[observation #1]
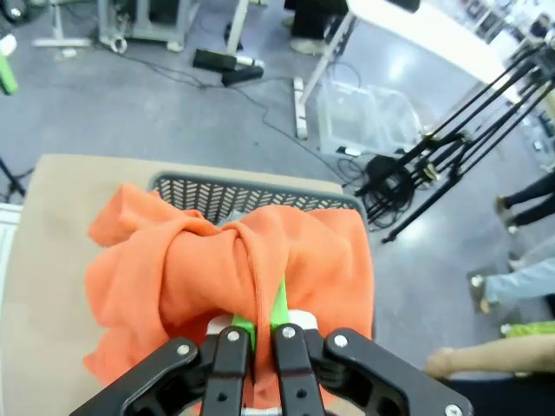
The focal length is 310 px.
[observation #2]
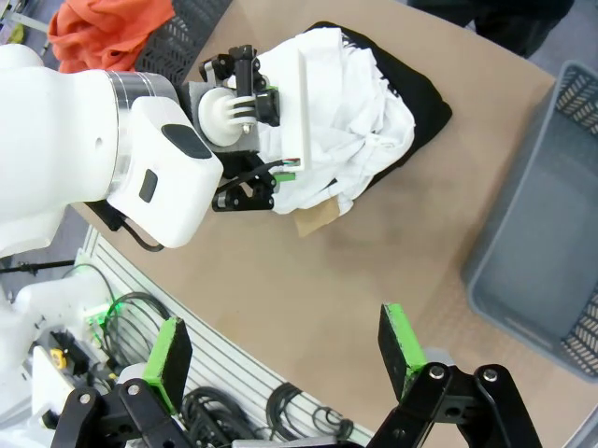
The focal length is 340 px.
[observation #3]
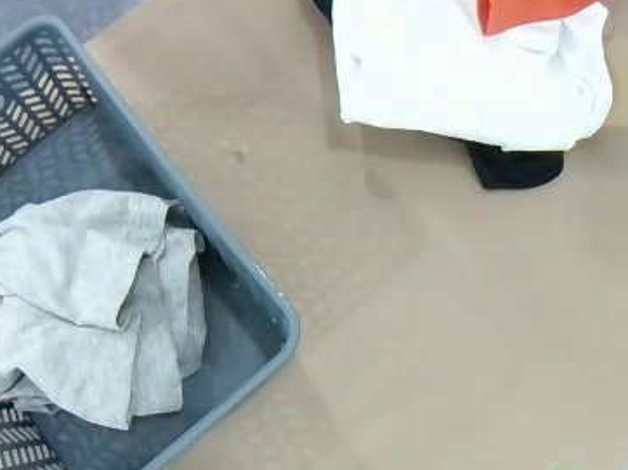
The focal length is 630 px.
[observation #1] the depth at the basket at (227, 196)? 44 cm
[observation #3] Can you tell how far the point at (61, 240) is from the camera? 41 cm
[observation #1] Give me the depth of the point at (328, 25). 208 cm
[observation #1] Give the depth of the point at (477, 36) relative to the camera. 451 cm
